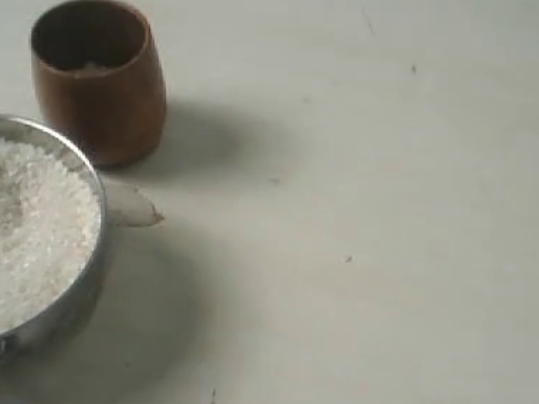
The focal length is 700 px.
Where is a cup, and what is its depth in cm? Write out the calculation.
Pixel: (122, 112)
Endpoints: (37, 94), (161, 70)
Size in pixels = √((161 - 37)² + (94 - 70)²) = 126 px
Actual size ≈ 7.0 cm
Distance = focal length × actual size / size in pixels = 700 × 7.0 / 126 = 38.9 cm
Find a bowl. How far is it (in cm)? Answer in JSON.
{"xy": [70, 311], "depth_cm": 33.2}
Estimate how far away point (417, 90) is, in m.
0.483
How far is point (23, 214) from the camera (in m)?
0.368
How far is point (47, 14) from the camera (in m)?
0.392
